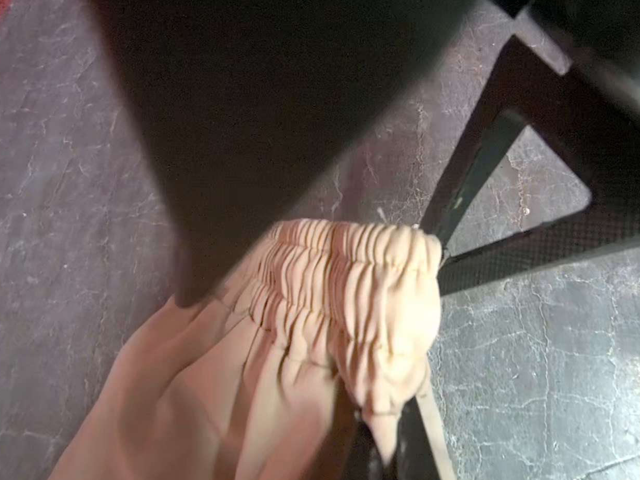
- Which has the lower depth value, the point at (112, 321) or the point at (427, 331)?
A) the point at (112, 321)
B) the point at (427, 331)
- B) the point at (427, 331)
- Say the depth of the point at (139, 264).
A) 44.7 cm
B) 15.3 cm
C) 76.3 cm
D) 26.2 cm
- D) 26.2 cm
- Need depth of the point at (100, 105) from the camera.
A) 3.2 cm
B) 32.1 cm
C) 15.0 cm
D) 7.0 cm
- B) 32.1 cm
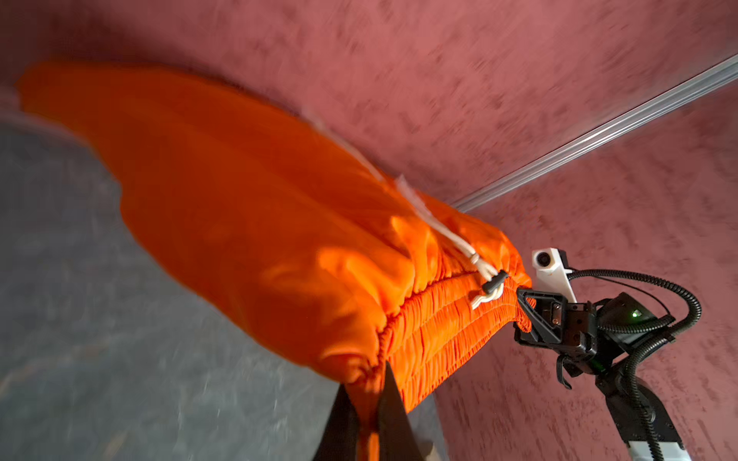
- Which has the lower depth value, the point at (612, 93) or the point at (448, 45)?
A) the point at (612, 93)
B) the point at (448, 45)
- B) the point at (448, 45)
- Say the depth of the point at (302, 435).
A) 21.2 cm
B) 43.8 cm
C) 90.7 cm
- B) 43.8 cm
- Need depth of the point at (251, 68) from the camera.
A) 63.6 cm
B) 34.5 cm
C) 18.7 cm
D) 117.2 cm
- B) 34.5 cm
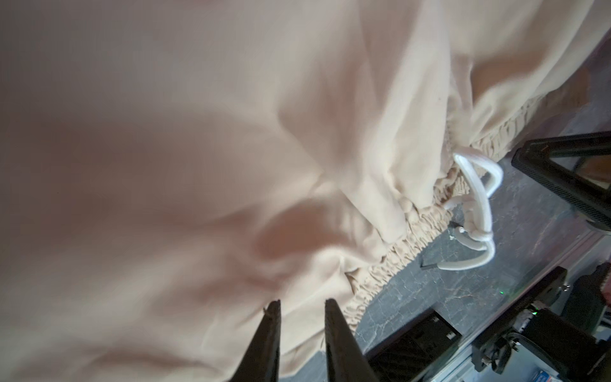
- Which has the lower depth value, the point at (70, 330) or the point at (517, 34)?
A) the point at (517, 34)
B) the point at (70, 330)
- B) the point at (70, 330)
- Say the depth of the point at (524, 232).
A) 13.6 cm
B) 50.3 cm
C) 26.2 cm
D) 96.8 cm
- C) 26.2 cm
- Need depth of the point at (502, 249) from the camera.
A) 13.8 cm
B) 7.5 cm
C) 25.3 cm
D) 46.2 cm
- C) 25.3 cm
